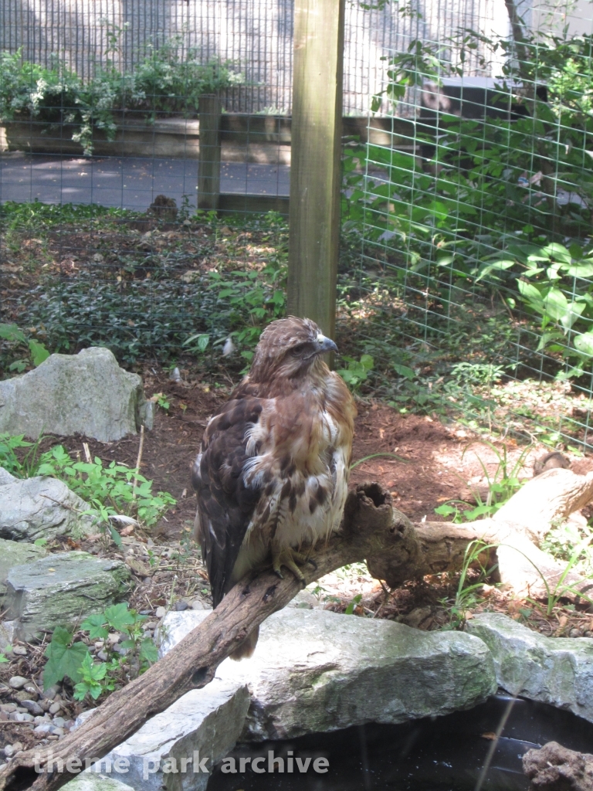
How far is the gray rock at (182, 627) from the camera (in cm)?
314.6
